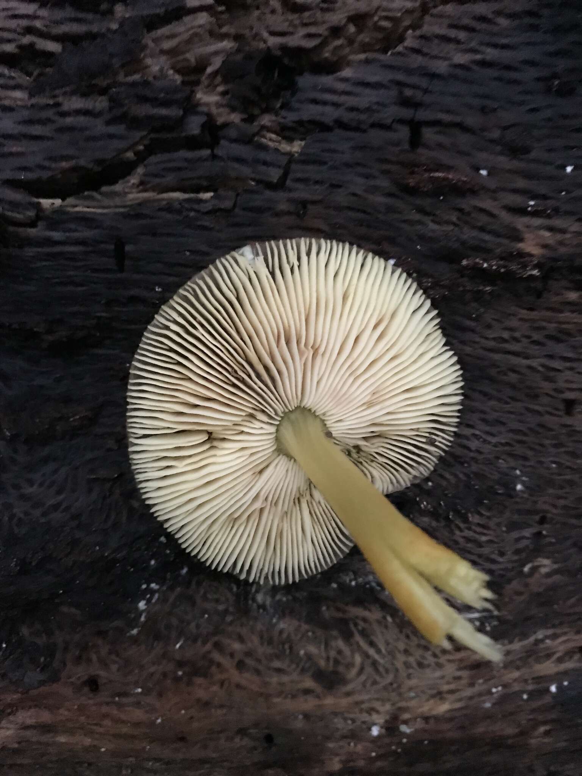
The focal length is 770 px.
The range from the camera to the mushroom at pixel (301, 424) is 11 cm.
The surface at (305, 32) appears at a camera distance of 11 cm.
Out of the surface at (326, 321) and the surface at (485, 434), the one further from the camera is the surface at (485, 434).
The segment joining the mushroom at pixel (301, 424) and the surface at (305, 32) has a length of 6 cm.
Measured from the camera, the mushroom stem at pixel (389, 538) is 10 cm away.
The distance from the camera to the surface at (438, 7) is 11 cm.
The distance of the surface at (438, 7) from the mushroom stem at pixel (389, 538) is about 7 cm.
